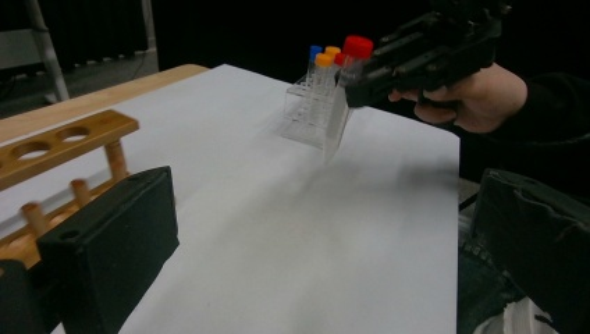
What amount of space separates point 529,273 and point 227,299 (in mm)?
208

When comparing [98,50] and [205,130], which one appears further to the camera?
[98,50]

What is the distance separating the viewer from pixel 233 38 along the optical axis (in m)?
1.231

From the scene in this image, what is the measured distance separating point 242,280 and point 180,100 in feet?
1.162

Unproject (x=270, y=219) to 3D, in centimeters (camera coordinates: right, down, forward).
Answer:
(-2.5, 5.2, 30.6)

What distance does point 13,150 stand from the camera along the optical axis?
0.207 metres

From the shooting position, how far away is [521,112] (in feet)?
0.975

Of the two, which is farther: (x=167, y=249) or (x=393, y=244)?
(x=393, y=244)

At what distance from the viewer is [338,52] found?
1.375 feet

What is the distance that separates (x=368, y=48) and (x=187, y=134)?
273 mm

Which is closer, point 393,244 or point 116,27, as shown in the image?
point 393,244

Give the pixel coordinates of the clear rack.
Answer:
(311, 116)

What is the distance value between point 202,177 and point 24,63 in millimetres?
1673

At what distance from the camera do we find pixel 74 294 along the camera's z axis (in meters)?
0.056

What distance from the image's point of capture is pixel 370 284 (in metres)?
0.259

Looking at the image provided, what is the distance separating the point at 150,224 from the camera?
75 mm

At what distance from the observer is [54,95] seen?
161.4cm

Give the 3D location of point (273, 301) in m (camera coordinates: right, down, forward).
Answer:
(-0.017, 0.104, 0.235)
